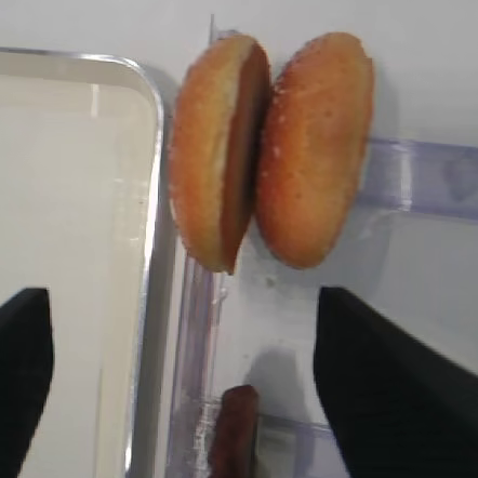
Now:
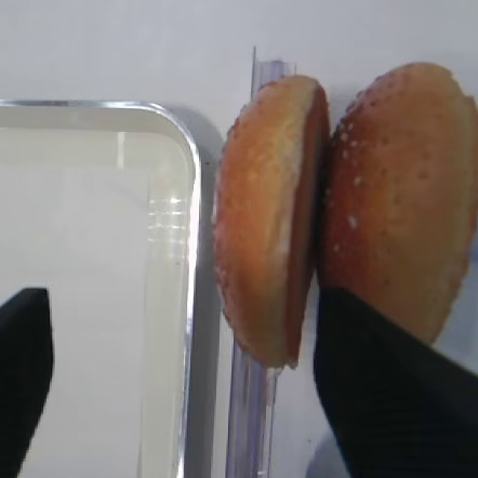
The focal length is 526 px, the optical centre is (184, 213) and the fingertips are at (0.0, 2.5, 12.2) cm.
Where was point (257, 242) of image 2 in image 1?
[200, 157]
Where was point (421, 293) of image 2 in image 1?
[323, 204]
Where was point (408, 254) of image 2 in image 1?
[314, 174]
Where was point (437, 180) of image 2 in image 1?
[338, 117]
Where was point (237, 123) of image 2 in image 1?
[190, 67]
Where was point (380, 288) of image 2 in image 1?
[294, 201]
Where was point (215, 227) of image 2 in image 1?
[169, 152]
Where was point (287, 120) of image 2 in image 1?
[227, 65]
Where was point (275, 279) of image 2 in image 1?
[214, 188]
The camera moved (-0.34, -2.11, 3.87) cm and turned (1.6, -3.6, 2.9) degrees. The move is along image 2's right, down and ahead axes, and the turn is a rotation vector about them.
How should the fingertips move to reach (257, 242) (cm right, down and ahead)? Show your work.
In image 1: (200, 157)
Lens distortion: small
Without the rotation = (200, 157) rotated by (-1.6, 3.6, -2.9) degrees = (231, 170)
Parallax in y = 170 - 242 = -72 px
Pixels from centre = 170 - 213 = -43 px
Depth = (focal length * move down - pixels from centre * move ahead) / parallax = (526 * (-2.11) - (-43) * 3.87) / (-72) = (-1109.86 - (-166.41)) / (-72) = -943.45 / (-72) = 13.1 cm
Right of the camera = (x - centre x) * depth / focal length = (257 - 184) * 13.1 / 526 = 1.8 cm
Down from the camera = (y - centre y) * depth / focal length = (242 - 213) * 13.1 / 526 = 0.7 cm
Offset = (right, down, depth) - fingertips = (1.8, 0.7, 13.1) - (0.0, 2.5, 12.2) = (1.8, -1.8, 0.9) cm
Between the fingers? maybe
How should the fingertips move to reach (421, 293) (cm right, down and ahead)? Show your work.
In image 1: (323, 204)
Lens distortion: small
Without the rotation = (323, 204) rotated by (-1.6, 3.6, -2.9) degrees = (359, 211)
Parallax in y = 211 - 293 = -82 px
Pixels from centre = 211 - 213 = -2 px
Depth = (focal length * move down - pixels from centre * move ahead) / parallax = (526 * (-2.11) - (-2) * 3.87) / (-82) = (-1109.86 - (-7.74)) / (-82) = -1102.12 / (-82) = 13.4 cm
Right of the camera = (x - centre x) * depth / focal length = (421 - 184) * 13.4 / 526 = 6.0 cm
Down from the camera = (y - centre y) * depth / focal length = (293 - 213) * 13.4 / 526 = 2.0 cm
Offset = (right, down, depth) - fingertips = (6.0, 2.0, 13.4) - (0.0, 2.5, 12.2) = (6.0, -0.5, 1.2) cm
Between the fingers? no
